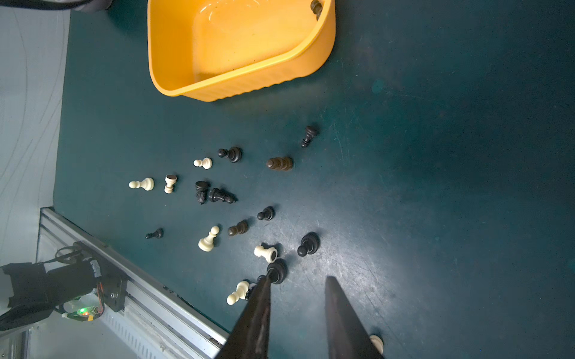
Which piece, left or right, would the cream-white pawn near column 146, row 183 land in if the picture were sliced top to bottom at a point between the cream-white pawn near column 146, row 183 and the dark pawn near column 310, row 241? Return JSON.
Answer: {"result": "left"}
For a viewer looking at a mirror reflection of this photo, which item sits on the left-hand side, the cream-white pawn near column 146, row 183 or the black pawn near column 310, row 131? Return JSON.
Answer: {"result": "the black pawn"}
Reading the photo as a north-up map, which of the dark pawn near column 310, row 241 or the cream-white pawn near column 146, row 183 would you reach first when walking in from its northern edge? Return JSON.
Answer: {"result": "the cream-white pawn"}
